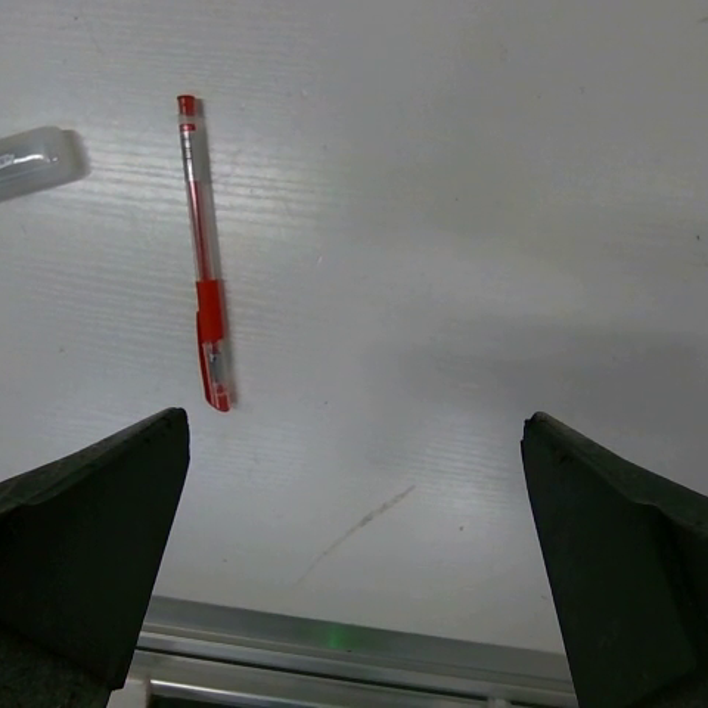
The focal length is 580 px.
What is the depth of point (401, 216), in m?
0.270
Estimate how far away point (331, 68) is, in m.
0.258
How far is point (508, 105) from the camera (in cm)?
25.6
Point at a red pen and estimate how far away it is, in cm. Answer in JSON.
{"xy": [210, 317], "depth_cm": 28.1}
